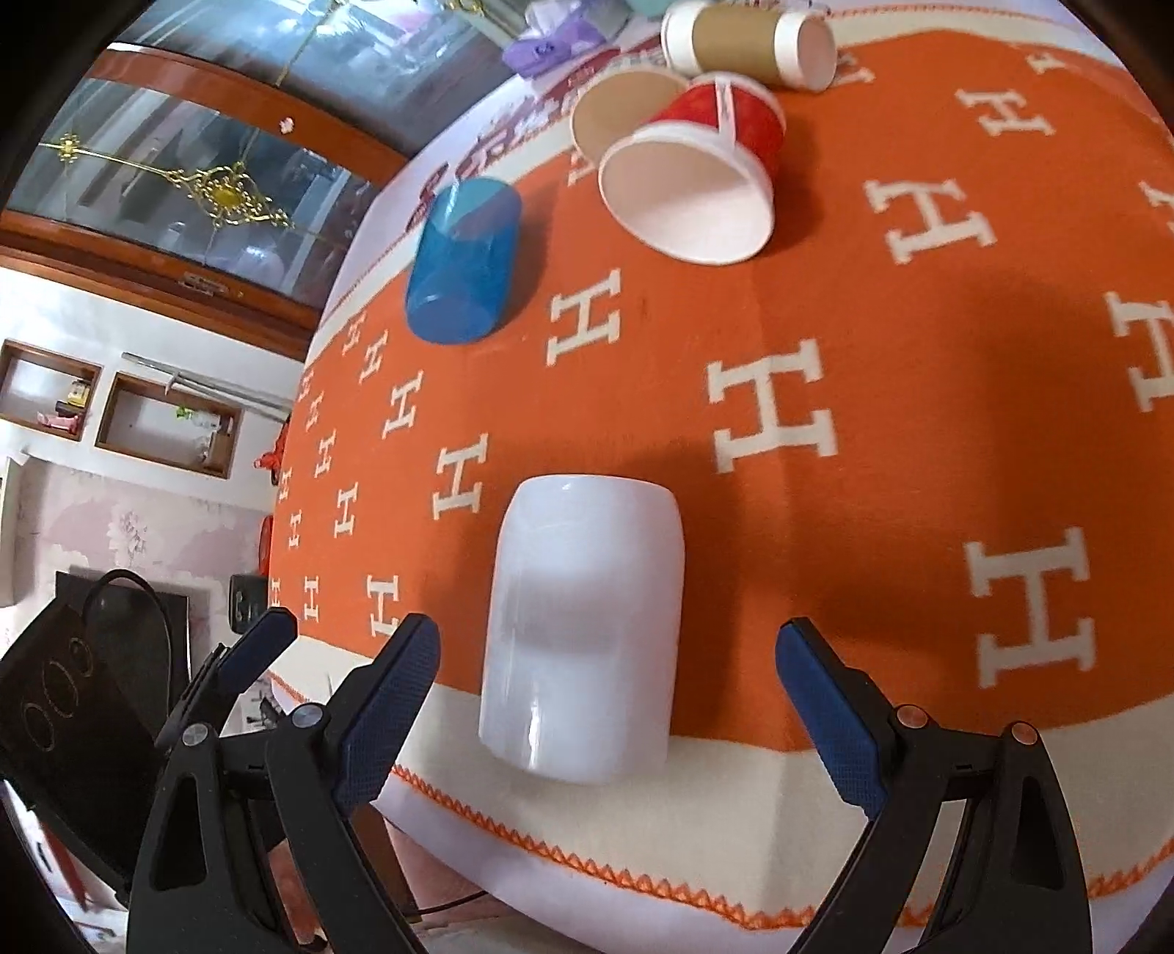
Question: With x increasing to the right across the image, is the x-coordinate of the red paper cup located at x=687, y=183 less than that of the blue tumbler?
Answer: no

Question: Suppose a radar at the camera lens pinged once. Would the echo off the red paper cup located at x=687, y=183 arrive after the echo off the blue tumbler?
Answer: no

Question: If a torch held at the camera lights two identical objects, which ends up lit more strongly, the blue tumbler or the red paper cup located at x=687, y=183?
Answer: the red paper cup

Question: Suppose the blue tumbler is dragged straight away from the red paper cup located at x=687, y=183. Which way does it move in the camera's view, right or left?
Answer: left

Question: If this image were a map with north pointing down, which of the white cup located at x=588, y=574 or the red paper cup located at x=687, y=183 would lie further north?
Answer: the white cup

